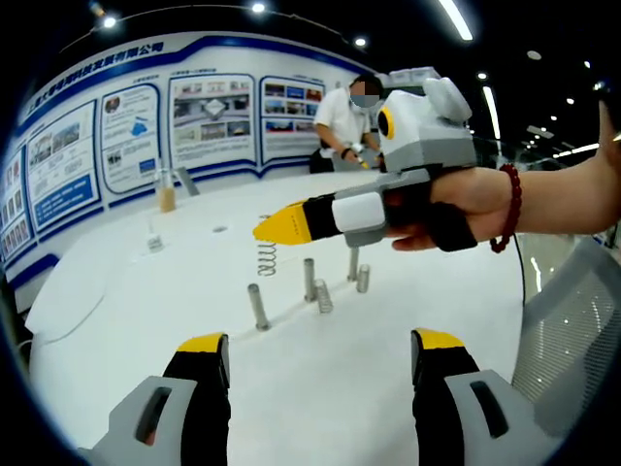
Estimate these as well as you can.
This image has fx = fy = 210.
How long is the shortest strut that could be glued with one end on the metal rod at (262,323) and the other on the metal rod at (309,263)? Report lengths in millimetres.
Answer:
~59 millimeters
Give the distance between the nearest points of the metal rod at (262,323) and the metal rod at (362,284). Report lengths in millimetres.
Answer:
~125 millimeters
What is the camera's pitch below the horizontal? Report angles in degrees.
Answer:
~24°
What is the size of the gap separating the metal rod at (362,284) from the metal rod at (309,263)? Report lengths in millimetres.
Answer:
~58 millimeters
